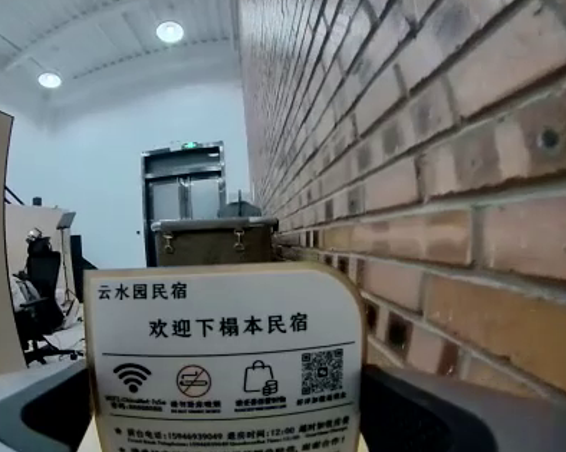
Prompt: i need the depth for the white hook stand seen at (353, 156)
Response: I can't find the white hook stand in this picture.

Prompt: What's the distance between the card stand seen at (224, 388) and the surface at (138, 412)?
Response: 0.04 m.

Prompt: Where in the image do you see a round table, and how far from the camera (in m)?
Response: I don't see the round table anywhere in the frame.

